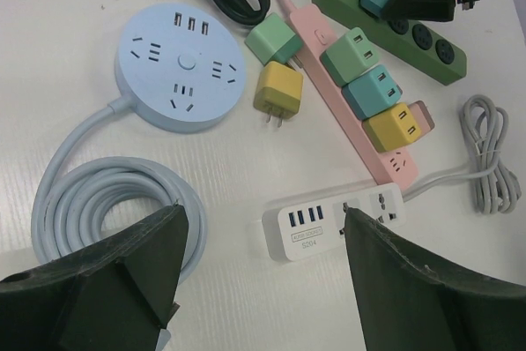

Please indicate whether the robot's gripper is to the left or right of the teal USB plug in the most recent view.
left
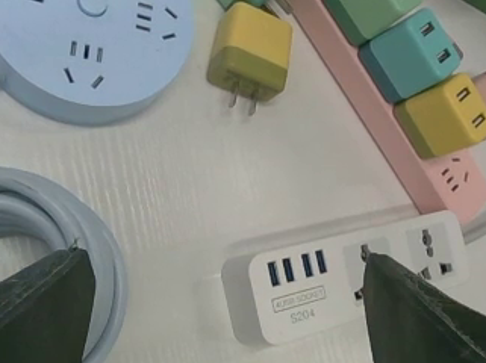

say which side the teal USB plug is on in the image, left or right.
right
